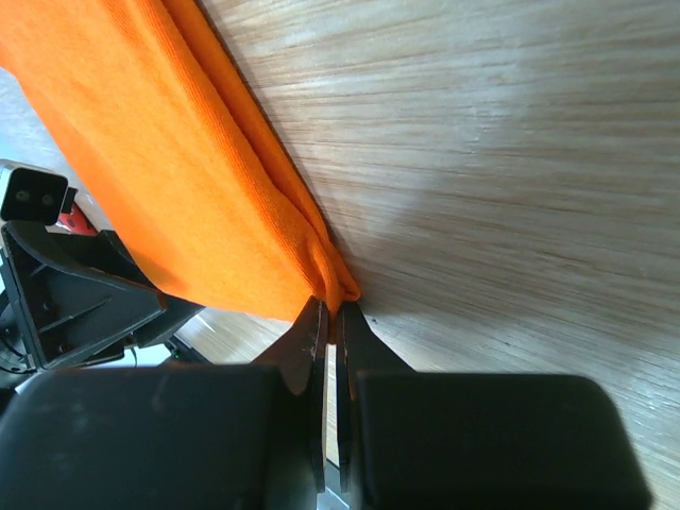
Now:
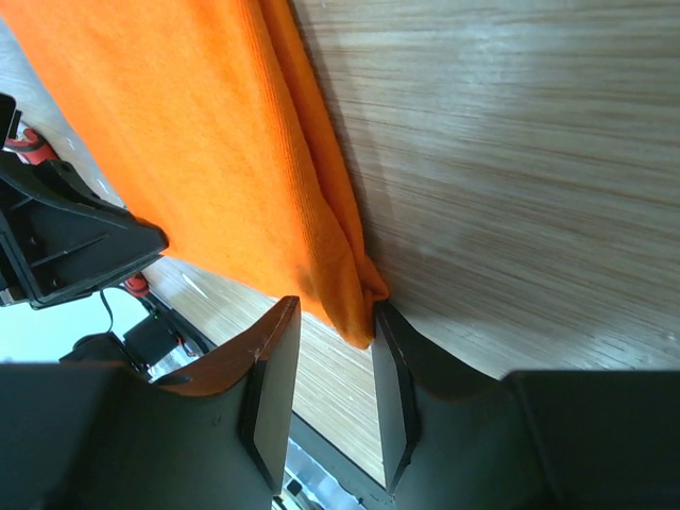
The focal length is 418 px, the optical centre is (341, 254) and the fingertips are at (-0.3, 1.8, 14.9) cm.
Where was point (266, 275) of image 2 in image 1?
[256, 295]
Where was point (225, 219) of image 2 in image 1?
[208, 245]
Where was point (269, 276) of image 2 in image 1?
[259, 295]
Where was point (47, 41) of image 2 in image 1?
[49, 104]
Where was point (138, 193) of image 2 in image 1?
[144, 235]
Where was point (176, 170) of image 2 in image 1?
[161, 205]
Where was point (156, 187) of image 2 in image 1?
[154, 226]
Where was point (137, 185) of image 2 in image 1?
[139, 227]
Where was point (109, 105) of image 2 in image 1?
[101, 151]
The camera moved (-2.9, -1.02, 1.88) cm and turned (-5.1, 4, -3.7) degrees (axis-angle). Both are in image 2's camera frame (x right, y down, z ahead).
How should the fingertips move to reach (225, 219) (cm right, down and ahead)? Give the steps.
In image 1: (208, 245)
Lens distortion: small
With the camera's turn undone = (208, 245) rotated by (5.1, -4, 3.7) degrees = (176, 197)
Parallax in x = 176 − 225 = -49 px
Pixels from centre = 176 − 341 = -165 px
Depth = (focal length × move right − pixels from centre × move ahead) ÷ parallax = (418 × (-2.9) − (-165) × 1.88) ÷ (-49) = (-1212.2 − (-310.2)) ÷ (-49) = -902 ÷ (-49) = 18.4 cm
Right of the camera = (x − centre x) × depth ÷ focal length = (225 − 341) × 18.4 ÷ 418 = -5.1 cm
Down from the camera = (y − centre y) × depth ÷ focal length = (219 − 254) × 18.4 ÷ 418 = -1.5 cm
Offset = (right, down, depth) − fingertips = (-5.1, -1.5, 18.4) − (-0.3, 1.8, 14.9) = (-4.8, -3.3, 3.5) cm
Would the fingertips close on that exact spot? no
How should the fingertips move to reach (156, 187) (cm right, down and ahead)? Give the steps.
In image 1: (154, 226)
Lens distortion: small
With the camera's turn undone = (154, 226) rotated by (5.1, -4, 3.7) degrees = (119, 173)
Parallax in x = 119 − 156 = -37 px
Pixels from centre = 119 − 341 = -222 px
Depth = (focal length × move right − pixels from centre × move ahead) ÷ parallax = (418 × (-2.9) − (-222) × 1.88) ÷ (-37) = (-1212.2 − (-417.36)) ÷ (-37) = -794.84 ÷ (-37) = 21.5 cm
Right of the camera = (x − centre x) × depth ÷ focal length = (156 − 341) × 21.5 ÷ 418 = -9.5 cm
Down from the camera = (y − centre y) × depth ÷ focal length = (187 − 254) × 21.5 ÷ 418 = -3.4 cm
Offset = (right, down, depth) − fingertips = (-9.5, -3.4, 21.5) − (-0.3, 1.8, 14.9) = (-9.2, -5.2, 6.6) cm
Would the fingertips close on that exact spot? no
